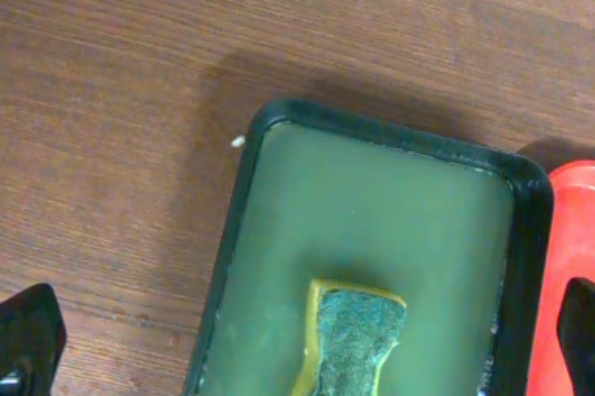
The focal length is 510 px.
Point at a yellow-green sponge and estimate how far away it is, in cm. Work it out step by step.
Location: (355, 315)
Opposite edges: (306, 344), (384, 359)
Size in pixels = √((384 - 306)² + (359 - 344)²) = 79 px
Physical size ≈ 4.6 cm
Distance from the camera = focal length × physical size / size in pixels = 510 × 4.6 / 79 = 29.7 cm
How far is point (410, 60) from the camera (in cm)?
35.6
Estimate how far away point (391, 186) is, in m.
0.332
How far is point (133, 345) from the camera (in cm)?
30.2
